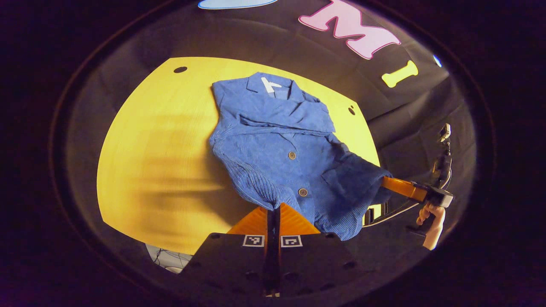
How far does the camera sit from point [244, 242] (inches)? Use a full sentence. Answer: The distance between the lens and point [244, 242] is 2.8 in.
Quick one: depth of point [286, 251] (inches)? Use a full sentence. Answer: Point [286, 251] appears at a camera distance of 2.5 in.
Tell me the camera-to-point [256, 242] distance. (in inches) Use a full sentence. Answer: From where the picture was taken, point [256, 242] is about 2.8 in away.
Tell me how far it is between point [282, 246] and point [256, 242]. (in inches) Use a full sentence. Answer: The distance from point [282, 246] to point [256, 242] is 0.7 in.
